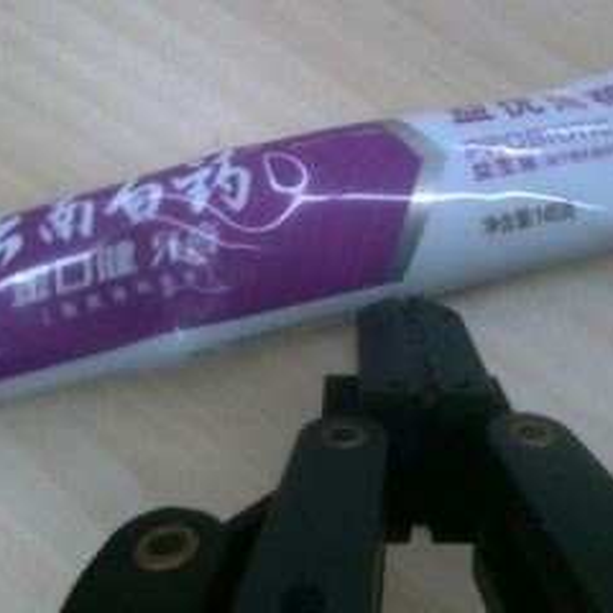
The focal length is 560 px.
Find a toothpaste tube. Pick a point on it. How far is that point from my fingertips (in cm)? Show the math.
Where the fingertips would meet: at (395, 338), depth ≈ 11.2 cm
Toothpaste tube: at (246, 243), depth ≈ 10.4 cm
Ahead = object depth - fingertip depth = 10.4 - 11.2 = -0.8 cm
Right of the fingertips ≈ -2.8 cm
Down from the fingertips ≈ -1.8 cm
Straight-line distance = √(ahead² + right² + down²) = √((-0.8)² + (-2.8)² + (-1.8)²) = 3.4 cm
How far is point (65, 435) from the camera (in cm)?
12.6
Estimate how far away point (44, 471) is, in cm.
12.5
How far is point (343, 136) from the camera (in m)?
0.11
